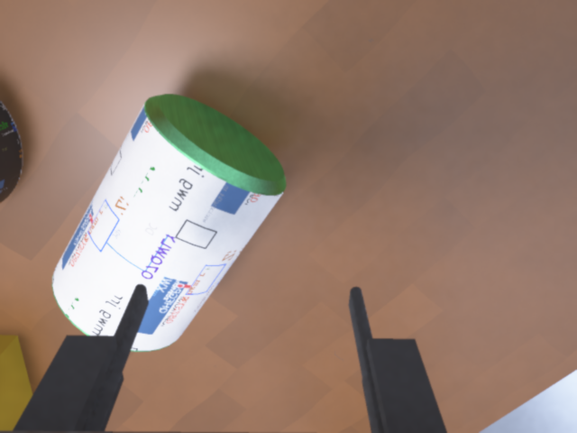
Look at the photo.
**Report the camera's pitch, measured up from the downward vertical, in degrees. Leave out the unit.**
24

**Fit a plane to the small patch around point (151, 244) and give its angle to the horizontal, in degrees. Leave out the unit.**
4

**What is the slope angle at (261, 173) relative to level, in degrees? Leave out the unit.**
90

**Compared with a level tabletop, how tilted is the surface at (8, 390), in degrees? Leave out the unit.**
90

